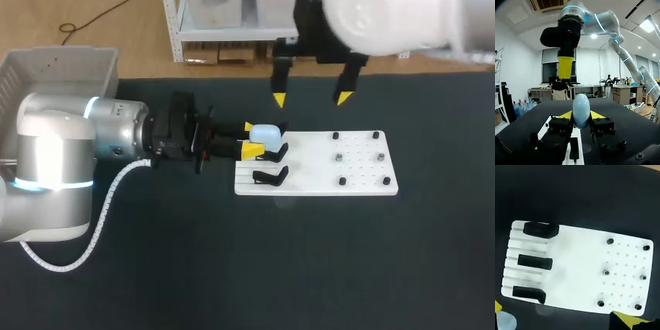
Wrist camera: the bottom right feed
* **true width of the board at column 583, row 272 (meters):** 0.156
* **camera-to-case at column 504, row 325 distance (meters):** 0.150
* **measured depth of the board at column 583, row 272 (meters):** 0.288
